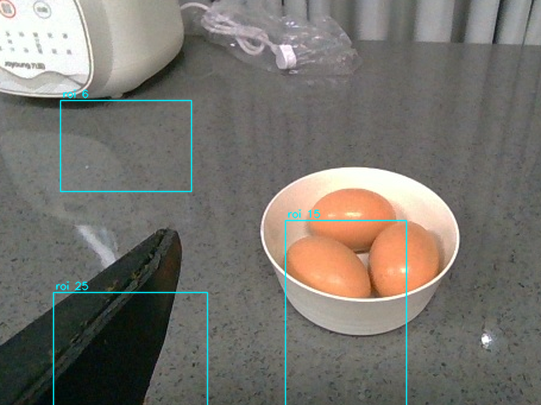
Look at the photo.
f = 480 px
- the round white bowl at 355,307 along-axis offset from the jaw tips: 3.8in.
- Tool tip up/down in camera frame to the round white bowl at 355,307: Down.
